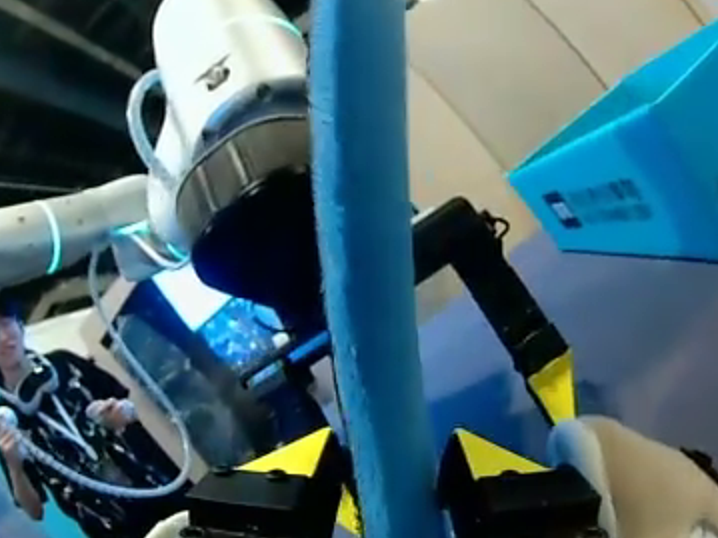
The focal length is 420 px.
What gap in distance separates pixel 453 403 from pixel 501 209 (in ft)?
5.722

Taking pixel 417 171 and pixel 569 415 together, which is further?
pixel 417 171

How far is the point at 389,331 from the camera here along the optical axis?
7.5cm

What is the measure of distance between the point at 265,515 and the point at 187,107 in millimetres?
201

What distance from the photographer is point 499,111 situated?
2082 millimetres

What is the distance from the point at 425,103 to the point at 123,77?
153.06 inches

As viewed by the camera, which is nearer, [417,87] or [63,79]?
[417,87]

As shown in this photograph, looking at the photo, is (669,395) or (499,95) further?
(499,95)

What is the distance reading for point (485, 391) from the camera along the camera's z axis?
0.414m

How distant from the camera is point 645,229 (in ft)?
1.085

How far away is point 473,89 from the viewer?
2.089 meters

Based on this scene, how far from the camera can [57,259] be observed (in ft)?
1.522

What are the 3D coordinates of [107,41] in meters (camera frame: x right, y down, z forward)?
(-2.720, -2.400, 3.400)

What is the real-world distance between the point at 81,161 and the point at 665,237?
5.829 metres

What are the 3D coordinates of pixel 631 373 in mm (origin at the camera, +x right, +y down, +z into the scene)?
(195, 75, 252)

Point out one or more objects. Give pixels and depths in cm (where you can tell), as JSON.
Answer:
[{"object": "shoe", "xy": [657, 517]}, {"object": "blue-edged insole", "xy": [377, 349], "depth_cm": 7.5}]

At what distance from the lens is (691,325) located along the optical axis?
0.231 metres

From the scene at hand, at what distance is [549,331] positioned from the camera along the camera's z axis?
14.4 centimetres
